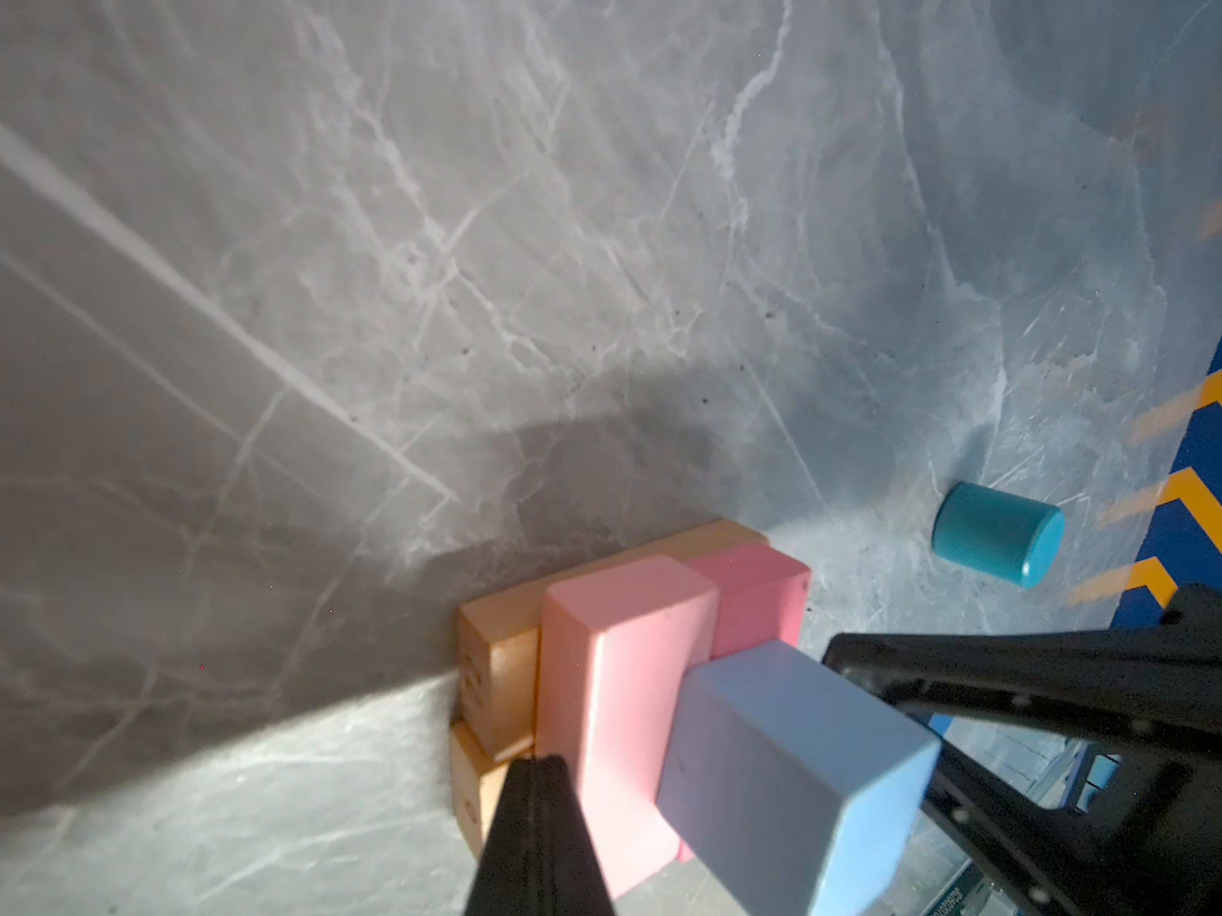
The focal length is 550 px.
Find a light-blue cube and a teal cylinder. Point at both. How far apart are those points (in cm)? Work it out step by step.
Light-blue cube: pixel (799, 768), depth ≈ 8.3 cm
Teal cylinder: pixel (995, 531), depth ≈ 20.0 cm
Difference across the image ≈ 12.9 cm
Depth difference = 20.0 - 8.3 = 11.7 cm
Total distance = √(difference across the image² + depth difference²) = √(12.9² + 11.7²) = 17.4 cm
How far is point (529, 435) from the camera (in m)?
0.10
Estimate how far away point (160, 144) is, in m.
0.07
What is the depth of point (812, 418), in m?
0.15
